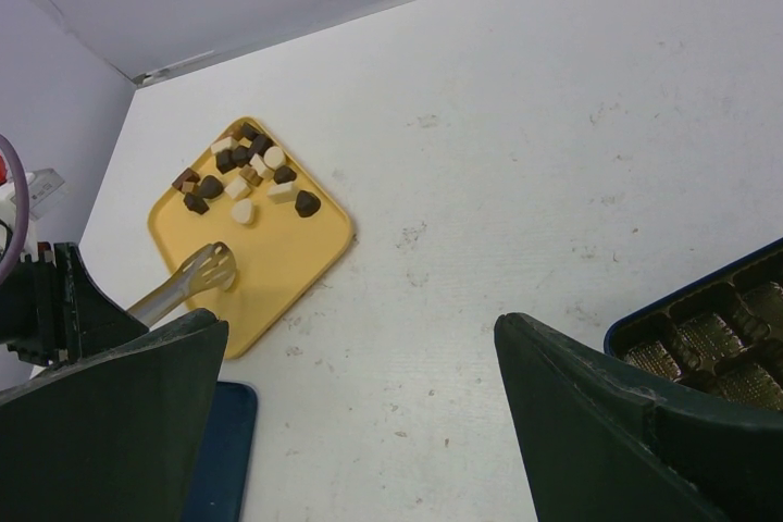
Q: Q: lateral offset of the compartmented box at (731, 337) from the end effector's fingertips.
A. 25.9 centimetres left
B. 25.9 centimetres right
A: B. 25.9 centimetres right
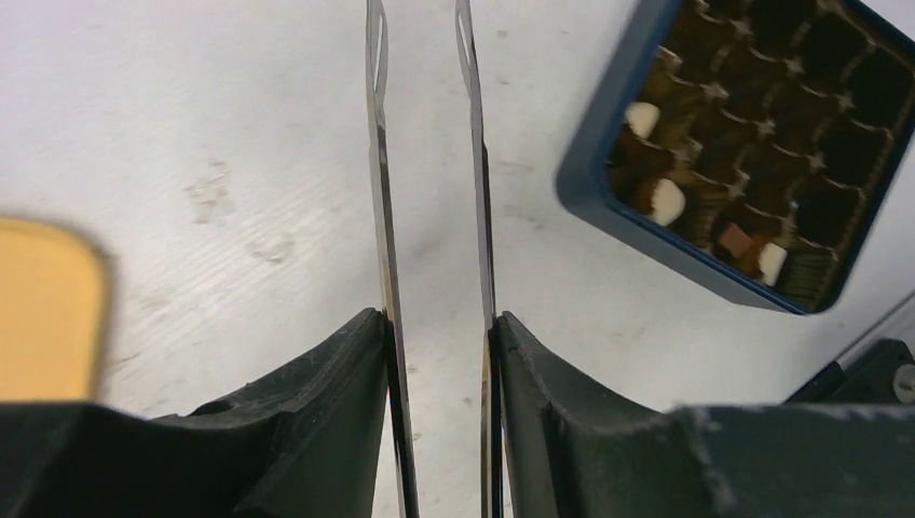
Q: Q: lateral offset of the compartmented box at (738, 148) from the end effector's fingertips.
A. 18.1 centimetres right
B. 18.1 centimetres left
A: A. 18.1 centimetres right
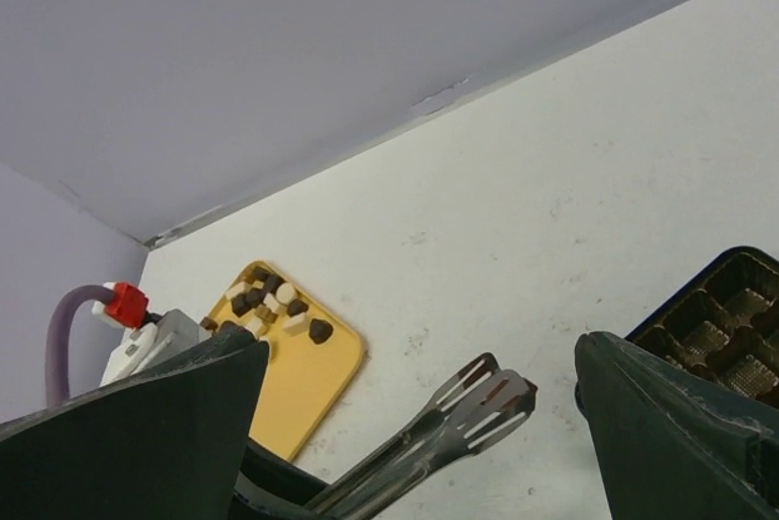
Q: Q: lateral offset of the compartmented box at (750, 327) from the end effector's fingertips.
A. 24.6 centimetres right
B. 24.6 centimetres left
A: A. 24.6 centimetres right
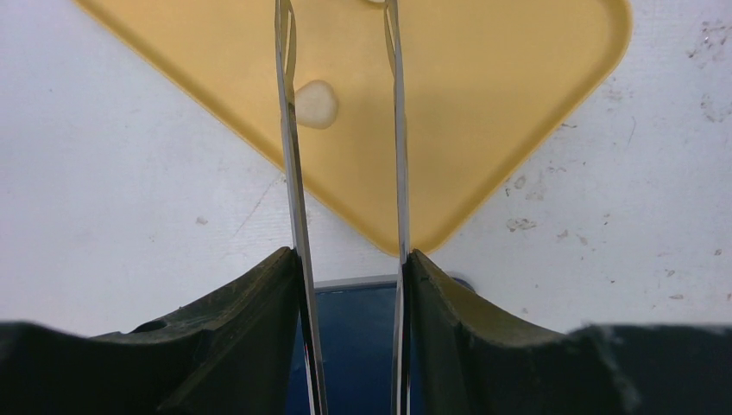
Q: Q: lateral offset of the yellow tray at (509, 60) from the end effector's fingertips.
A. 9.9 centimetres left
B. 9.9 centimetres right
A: B. 9.9 centimetres right
